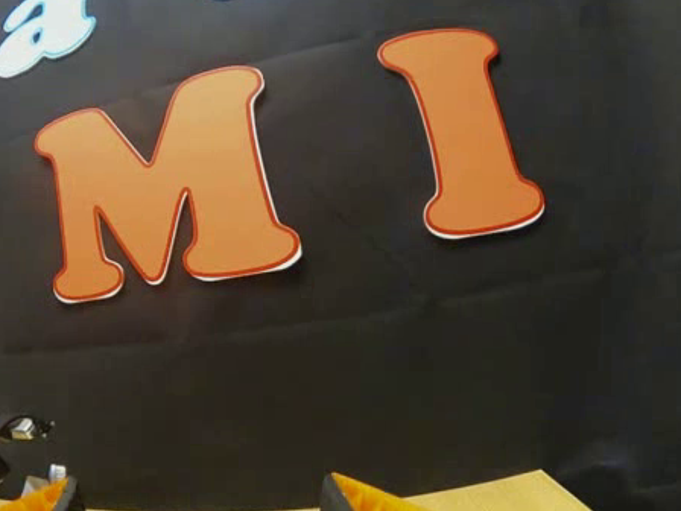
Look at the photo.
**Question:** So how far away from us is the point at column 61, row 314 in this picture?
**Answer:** 581 mm

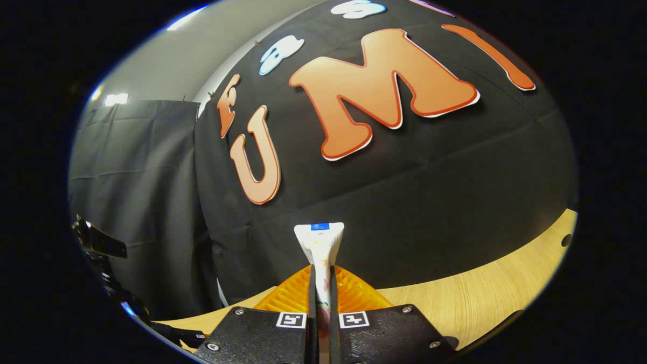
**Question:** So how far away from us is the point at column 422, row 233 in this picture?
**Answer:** 270 mm

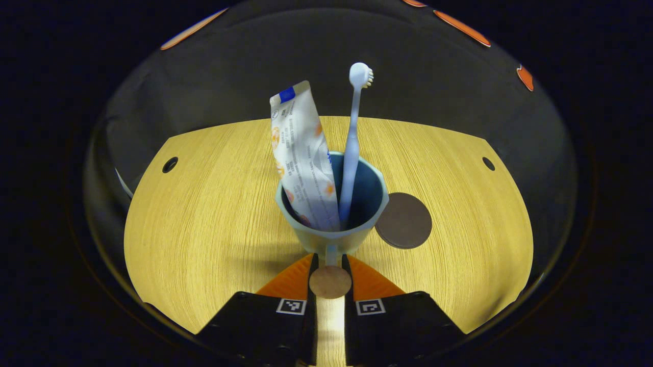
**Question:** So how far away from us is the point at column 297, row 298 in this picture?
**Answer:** 68 mm

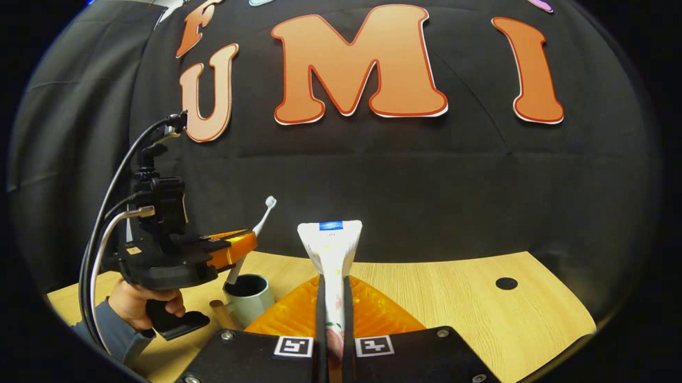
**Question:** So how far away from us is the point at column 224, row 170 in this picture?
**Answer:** 531 mm

